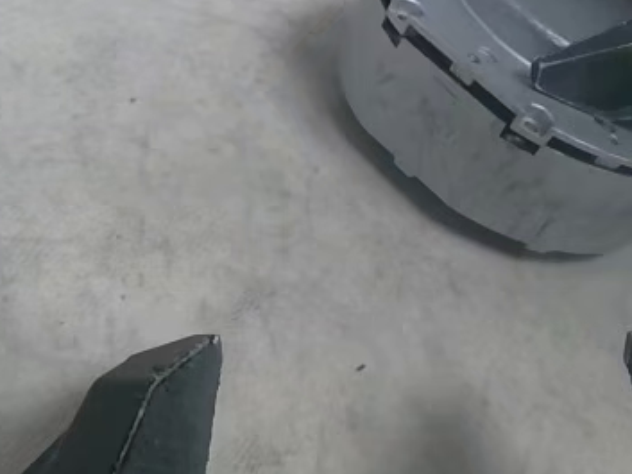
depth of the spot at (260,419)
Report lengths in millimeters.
89 millimeters
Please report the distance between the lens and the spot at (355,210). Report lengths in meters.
0.123 meters
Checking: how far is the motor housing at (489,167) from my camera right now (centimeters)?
11.4 centimeters
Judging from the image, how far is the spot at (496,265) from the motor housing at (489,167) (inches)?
0.8 inches
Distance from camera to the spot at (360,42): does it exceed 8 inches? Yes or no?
No
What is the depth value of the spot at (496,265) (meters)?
0.124 meters
